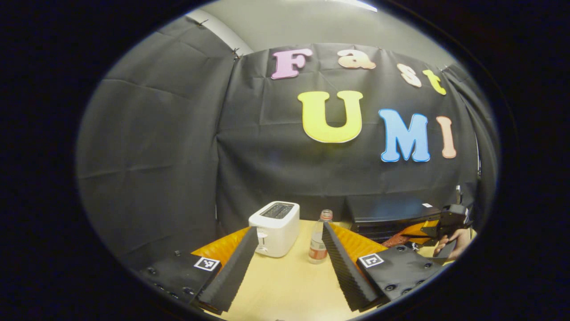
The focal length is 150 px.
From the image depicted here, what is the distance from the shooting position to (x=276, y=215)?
44.3 cm

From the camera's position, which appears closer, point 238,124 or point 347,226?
point 347,226

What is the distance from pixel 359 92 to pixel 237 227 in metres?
1.211

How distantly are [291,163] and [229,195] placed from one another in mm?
442

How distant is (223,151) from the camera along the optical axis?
79.1cm

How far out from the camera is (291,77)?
73.4 centimetres

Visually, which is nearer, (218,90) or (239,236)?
(239,236)

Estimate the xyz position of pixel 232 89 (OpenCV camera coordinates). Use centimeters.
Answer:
(-36.2, -57.8, 81.5)

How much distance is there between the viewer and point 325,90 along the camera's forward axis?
0.687 metres

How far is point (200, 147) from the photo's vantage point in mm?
631

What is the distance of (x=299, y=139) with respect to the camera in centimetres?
72.1

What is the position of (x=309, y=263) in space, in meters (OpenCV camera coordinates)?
(0.082, 0.385, 0.367)

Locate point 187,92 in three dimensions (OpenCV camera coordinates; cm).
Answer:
(-50.5, -41.4, 51.8)

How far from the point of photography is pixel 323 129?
2.258 ft

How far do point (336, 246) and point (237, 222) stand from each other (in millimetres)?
901

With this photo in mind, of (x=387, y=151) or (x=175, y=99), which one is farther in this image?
(x=387, y=151)

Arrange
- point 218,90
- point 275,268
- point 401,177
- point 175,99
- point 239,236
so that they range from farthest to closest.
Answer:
1. point 218,90
2. point 401,177
3. point 175,99
4. point 275,268
5. point 239,236

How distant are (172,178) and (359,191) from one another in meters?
0.891

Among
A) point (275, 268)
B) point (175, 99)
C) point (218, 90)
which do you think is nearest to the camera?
point (275, 268)

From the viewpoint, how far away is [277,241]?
0.384 metres

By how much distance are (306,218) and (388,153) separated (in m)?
0.597

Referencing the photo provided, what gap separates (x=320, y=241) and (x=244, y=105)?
88.0 centimetres

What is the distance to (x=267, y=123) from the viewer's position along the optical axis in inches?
29.99
